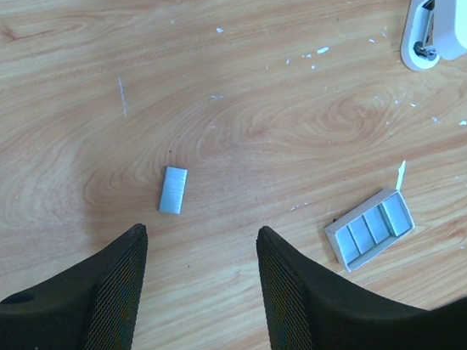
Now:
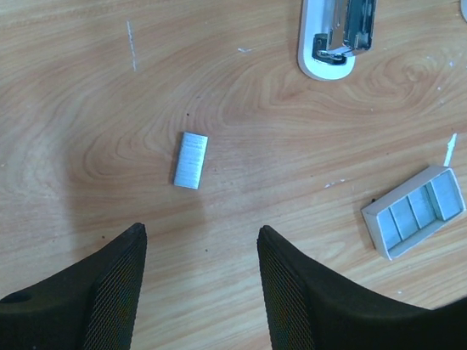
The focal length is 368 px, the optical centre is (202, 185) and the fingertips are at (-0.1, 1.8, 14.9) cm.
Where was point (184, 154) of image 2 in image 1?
[167, 185]
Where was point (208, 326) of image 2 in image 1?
[192, 333]
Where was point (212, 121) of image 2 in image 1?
[191, 156]
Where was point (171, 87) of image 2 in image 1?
[156, 129]
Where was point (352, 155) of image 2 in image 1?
[314, 181]
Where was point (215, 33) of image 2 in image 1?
[191, 84]
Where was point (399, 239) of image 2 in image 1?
[358, 254]
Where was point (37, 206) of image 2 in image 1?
[44, 231]
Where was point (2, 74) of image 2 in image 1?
[16, 123]
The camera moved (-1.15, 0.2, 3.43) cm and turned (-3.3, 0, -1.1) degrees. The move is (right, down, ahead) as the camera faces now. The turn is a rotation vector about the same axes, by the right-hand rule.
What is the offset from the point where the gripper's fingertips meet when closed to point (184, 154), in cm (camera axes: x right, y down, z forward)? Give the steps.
Match in image 1: (167, 185)
Lens distortion: small
With the camera's turn undone = (167, 185) rotated by (3.3, 0, 1.1) degrees = (167, 163)
Shift in x = 167 - 184 = -17 px
Pixels from centre = 167 - 202 = -35 px
Depth = (focal length * move right - pixels from centre * move ahead) / shift = (368 * (-1.15) - (-35) * 3.43) / (-17) = (-423.2 - (-120.05)) / (-17) = -303.15 / (-17) = 17.8 cm
Right of the camera = (x - centre x) * depth / focal length = (184 - 202) * 17.8 / 368 = -0.9 cm
Down from the camera = (y - centre y) * depth / focal length = (154 - 185) * 17.8 / 368 = -1.5 cm
Offset = (right, down, depth) - fingertips = (-0.9, -1.5, 17.8) - (-0.1, 1.8, 14.9) = (-0.8, -3.3, 2.9) cm
Between the fingers? no
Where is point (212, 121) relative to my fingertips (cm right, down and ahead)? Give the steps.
Match in image 1: (191, 156)
Lens distortion: small
With the camera's turn undone = (191, 156) rotated by (3.3, 0, 1.1) degrees = (192, 134)
Shift in x = 192 - 212 = -20 px
Pixels from centre = 192 - 202 = -10 px
Depth = (focal length * move right - pixels from centre * move ahead) / shift = (368 * (-1.15) - (-10) * 3.43) / (-20) = (-423.2 - (-34.3)) / (-20) = -388.9 / (-20) = 19.4 cm
Right of the camera = (x - centre x) * depth / focal length = (212 - 202) * 19.4 / 368 = 0.5 cm
Down from the camera = (y - centre y) * depth / focal length = (121 - 185) * 19.4 / 368 = -3.4 cm
Offset = (right, down, depth) - fingertips = (0.5, -3.4, 19.4) - (-0.1, 1.8, 14.9) = (0.6, -5.2, 4.5) cm
Between the fingers? no
